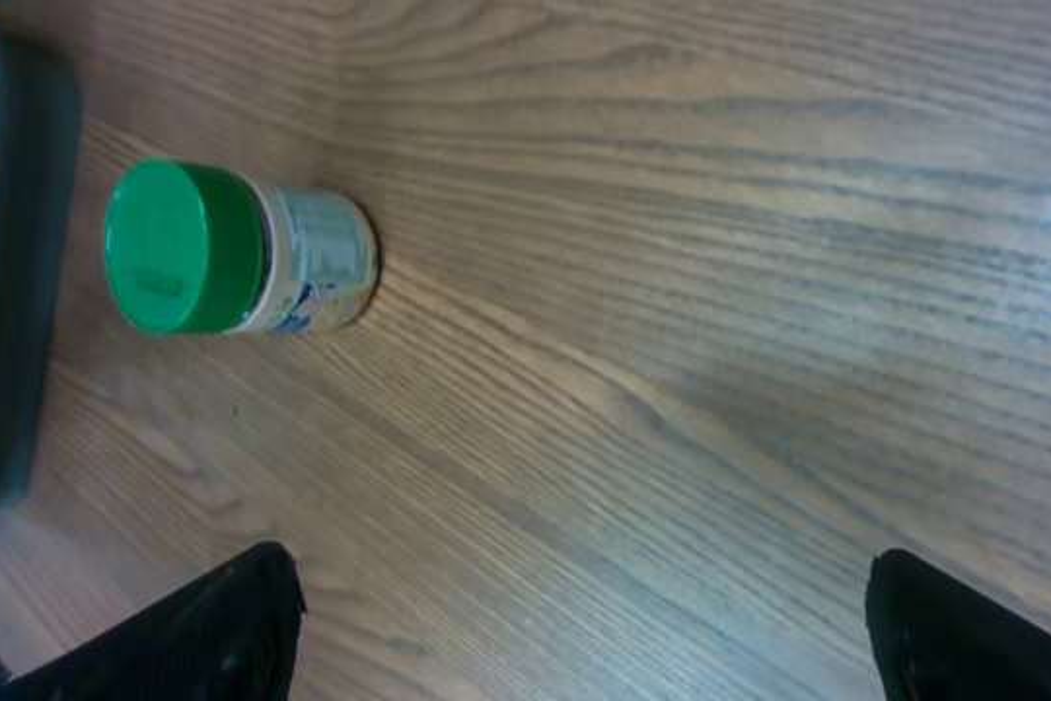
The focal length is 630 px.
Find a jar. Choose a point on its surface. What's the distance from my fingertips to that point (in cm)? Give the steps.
Where the fingertips would meet: pixel (596, 579), depth ≈ 9.5 cm
Jar: pixel (242, 256), depth ≈ 23.3 cm
Ahead = object depth − fingertip depth = 23.3 − 9.5 = 13.8 cm
Right of the fingertips ≈ -13.1 cm
Down from the fingertips ≈ -6.9 cm
Total distance = √(ahead² + right² + down²) = √(13.8² + (-13.1)² + (-6.9)²) = 20.2 cm
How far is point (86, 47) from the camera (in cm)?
39.8
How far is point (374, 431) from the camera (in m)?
0.304
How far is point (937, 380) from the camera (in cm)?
19.8
